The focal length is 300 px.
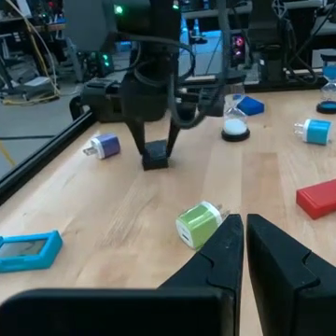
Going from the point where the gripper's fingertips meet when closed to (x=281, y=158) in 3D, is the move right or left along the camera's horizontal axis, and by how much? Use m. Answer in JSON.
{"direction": "right", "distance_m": 0.128}

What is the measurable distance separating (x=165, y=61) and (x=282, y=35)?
0.375m

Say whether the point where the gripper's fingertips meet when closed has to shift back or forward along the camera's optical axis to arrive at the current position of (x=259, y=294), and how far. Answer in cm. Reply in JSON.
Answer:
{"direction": "back", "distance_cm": 2.1}

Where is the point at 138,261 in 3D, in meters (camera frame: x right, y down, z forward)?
(-0.026, 0.085, 0.282)

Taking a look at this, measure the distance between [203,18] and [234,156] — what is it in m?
0.806

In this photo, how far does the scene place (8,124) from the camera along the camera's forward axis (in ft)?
10.887

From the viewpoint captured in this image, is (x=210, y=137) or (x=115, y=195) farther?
(x=210, y=137)

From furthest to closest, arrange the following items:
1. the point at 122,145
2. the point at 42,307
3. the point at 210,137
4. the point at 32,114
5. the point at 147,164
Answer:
1. the point at 32,114
2. the point at 122,145
3. the point at 210,137
4. the point at 147,164
5. the point at 42,307

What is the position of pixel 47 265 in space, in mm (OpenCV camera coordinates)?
(-109, 90, 294)

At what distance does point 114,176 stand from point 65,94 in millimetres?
3813

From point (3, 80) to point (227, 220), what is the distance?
4482 millimetres

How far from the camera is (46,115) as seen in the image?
3423 mm

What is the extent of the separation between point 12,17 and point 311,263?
4.496m

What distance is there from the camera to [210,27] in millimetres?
1053

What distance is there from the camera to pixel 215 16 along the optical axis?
3.316 feet

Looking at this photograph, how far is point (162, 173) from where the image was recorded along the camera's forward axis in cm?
41.4

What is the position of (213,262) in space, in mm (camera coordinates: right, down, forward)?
(10, 22, 68)

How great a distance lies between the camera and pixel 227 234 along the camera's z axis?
0.277 ft

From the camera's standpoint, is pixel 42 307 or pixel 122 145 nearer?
pixel 42 307

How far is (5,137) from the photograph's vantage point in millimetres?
2994

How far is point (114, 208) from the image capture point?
14.25 inches

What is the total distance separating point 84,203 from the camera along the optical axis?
1.250ft

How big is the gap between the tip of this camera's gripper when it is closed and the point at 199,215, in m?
0.169

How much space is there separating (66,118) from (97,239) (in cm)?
310.6

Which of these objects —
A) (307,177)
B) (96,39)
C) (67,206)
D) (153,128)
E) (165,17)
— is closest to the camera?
(96,39)

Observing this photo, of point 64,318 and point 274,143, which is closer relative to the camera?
point 64,318

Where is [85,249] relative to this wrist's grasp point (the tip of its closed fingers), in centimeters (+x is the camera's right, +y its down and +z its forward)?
(-10.6, 6.0, 20.3)
